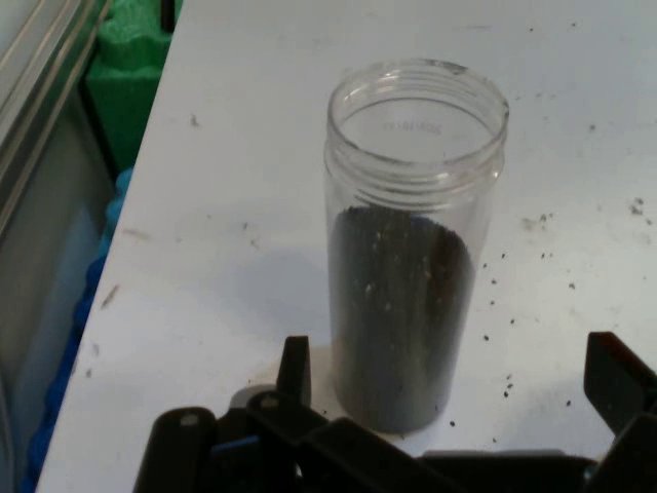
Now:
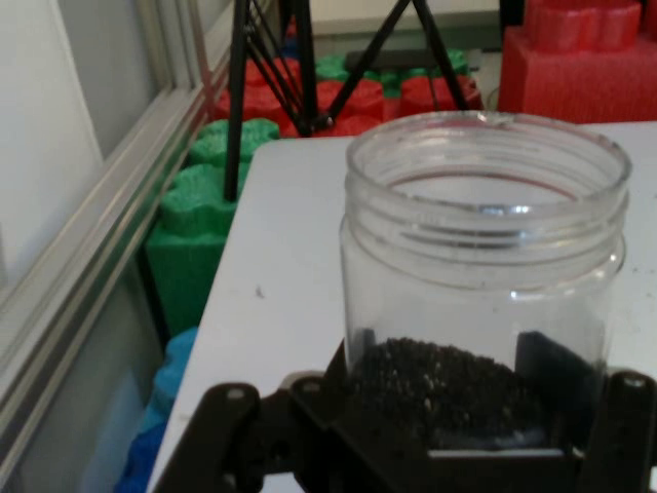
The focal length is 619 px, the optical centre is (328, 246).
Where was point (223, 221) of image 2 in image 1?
[161, 53]
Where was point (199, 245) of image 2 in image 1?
[140, 79]
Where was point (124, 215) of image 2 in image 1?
[60, 45]
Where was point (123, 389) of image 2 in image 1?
[78, 221]
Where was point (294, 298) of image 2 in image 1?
[228, 128]
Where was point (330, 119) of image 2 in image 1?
out of view
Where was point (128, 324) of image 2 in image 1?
[77, 159]
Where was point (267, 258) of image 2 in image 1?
[203, 89]
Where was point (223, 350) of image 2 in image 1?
[161, 174]
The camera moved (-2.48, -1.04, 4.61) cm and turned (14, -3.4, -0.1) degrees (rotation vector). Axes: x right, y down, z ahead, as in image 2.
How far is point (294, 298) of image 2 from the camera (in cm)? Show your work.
Match in image 1: (228, 128)
Lens distortion: small
Corrected for the turn = (228, 128) rotated by (-14, 3.4, 0.1) degrees = (267, 281)
Parallax in x = 267 - 294 = -27 px
Pixels from centre = 267 - 328 = -61 px
Depth = (focal length * move right - pixels from centre * move ahead) / parallax = (619 * (-2.48) - (-61) * 4.61) / (-27) = (-1535.12 - (-281.21)) / (-27) = -1253.91 / (-27) = 46.4 cm
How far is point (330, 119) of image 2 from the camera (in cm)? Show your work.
Match in image 1: out of view, so can't triangulate
Depth by eye: about 87.4 cm
